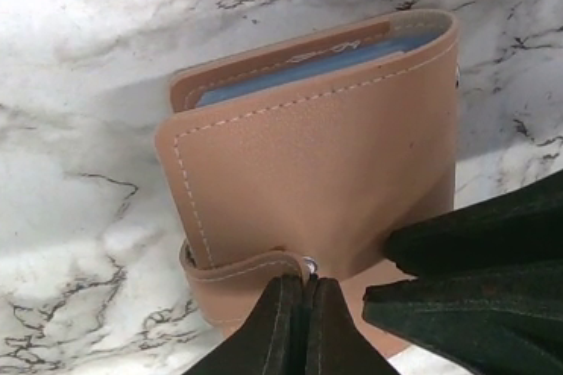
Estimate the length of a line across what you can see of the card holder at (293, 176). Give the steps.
True size ≈ 7.9 cm
Edges: (297, 40), (356, 316)
Apparent size = √((356 − 297)² + (316 − 40)²) = 282 px
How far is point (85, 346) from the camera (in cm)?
17.7
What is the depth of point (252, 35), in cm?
14.2
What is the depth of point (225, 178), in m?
0.13
